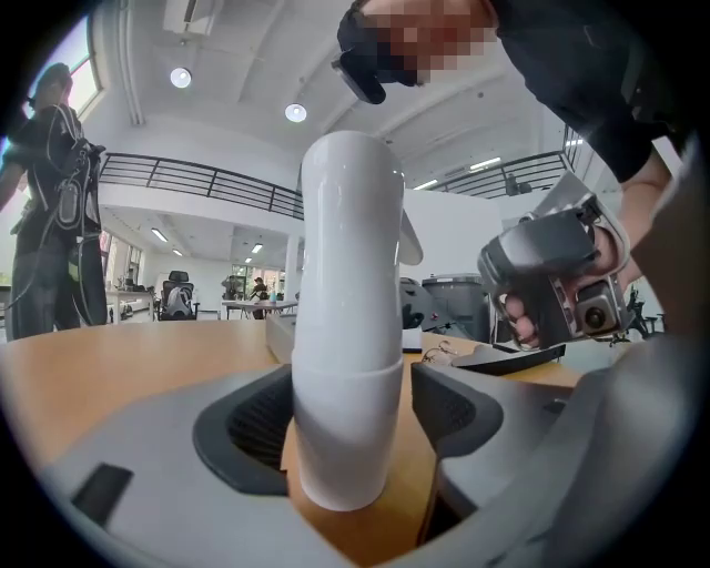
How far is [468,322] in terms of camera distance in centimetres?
157.9

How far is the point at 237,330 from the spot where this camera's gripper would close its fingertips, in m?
0.730

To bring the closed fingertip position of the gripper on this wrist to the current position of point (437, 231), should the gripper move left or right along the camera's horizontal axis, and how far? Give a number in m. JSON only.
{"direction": "right", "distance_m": 1.620}

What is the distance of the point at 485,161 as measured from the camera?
573.1 cm

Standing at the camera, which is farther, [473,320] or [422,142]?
[422,142]

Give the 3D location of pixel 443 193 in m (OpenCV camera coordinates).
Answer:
(1.789, -1.729, 2.917)

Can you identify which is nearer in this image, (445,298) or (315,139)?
(445,298)

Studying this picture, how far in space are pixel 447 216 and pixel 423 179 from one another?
7313mm

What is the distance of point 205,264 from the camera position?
7321mm

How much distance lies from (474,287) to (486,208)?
1.829 metres

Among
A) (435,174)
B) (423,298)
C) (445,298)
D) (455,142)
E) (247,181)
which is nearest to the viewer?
(423,298)

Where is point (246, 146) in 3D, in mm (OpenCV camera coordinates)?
(-3798, -4703, 4387)

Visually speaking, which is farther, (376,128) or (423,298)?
(376,128)

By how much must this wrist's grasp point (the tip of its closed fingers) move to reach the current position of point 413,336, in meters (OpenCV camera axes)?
(0.178, 0.128, 0.386)

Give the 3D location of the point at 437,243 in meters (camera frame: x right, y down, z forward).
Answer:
(1.608, -0.693, 2.991)

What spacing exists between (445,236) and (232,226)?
580.2 cm

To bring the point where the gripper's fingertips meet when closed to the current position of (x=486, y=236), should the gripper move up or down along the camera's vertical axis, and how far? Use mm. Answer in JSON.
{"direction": "up", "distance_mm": 773}

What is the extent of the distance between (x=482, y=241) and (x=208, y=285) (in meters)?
11.306

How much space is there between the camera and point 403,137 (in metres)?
5.787

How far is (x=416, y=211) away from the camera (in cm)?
335.6

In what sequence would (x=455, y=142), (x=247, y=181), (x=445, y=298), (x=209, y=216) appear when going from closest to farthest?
(x=445, y=298)
(x=209, y=216)
(x=247, y=181)
(x=455, y=142)

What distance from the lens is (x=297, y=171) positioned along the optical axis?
586.4cm

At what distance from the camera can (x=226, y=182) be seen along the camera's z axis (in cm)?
409.8

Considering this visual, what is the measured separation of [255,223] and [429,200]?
192.50 inches

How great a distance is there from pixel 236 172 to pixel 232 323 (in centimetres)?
608.0

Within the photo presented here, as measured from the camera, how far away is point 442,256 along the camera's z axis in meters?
2.912

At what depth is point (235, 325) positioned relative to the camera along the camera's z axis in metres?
0.679
